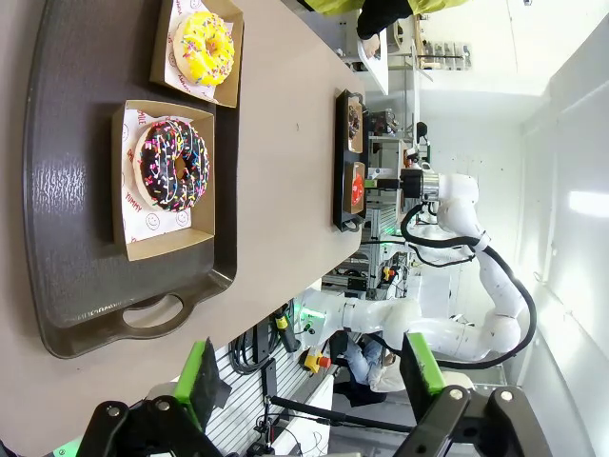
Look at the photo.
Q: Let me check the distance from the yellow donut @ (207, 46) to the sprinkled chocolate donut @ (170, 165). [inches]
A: around 6.1 in
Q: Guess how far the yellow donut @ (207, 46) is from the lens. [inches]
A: around 13.7 in
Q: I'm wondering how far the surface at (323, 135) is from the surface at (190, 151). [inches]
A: around 20.1 in
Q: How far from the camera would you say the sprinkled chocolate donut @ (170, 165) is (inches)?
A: around 12.4 in
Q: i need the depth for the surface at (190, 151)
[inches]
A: around 13.3 in
